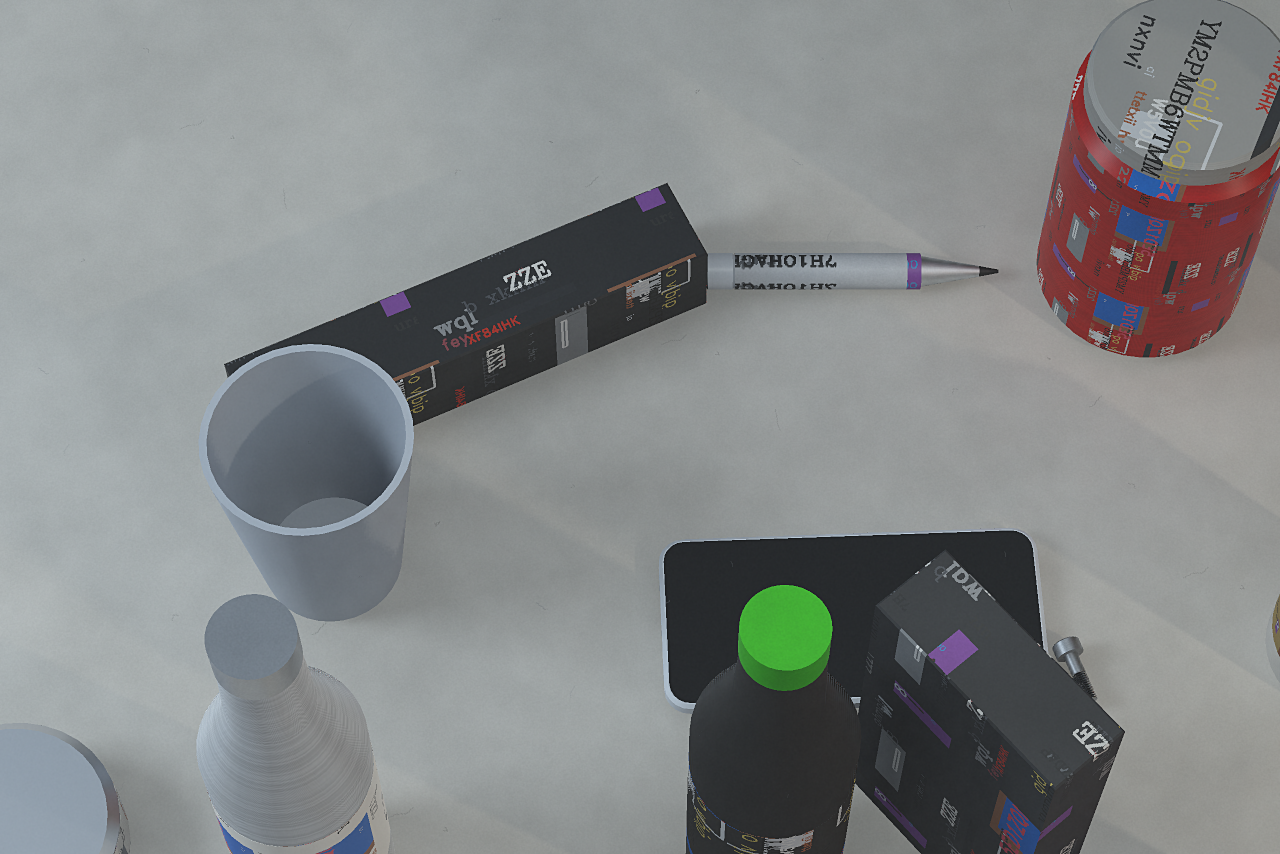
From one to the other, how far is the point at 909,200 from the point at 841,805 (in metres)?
0.344

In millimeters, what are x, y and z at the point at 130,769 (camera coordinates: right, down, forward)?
(-202, 135, 1200)

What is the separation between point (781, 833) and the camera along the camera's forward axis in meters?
1.061

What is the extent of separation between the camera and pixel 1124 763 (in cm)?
119.9

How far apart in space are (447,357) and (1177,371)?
1.012ft

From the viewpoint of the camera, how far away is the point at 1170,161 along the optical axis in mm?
1152

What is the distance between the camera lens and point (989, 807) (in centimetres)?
108.2

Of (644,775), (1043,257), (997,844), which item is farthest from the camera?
(1043,257)

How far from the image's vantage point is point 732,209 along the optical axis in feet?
4.322

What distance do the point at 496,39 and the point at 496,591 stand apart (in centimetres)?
27.1

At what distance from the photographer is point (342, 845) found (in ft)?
3.547

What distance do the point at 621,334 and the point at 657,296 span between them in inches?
1.02

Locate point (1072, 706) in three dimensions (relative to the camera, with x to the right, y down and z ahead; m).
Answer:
(0.147, 0.095, 1.031)

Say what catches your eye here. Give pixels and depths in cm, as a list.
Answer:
- box [526,305]: 124.7 cm
- bolt [1071,657]: 121.1 cm

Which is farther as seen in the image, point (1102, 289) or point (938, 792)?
point (1102, 289)

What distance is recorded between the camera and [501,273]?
1.254m

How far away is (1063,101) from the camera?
4.405 feet
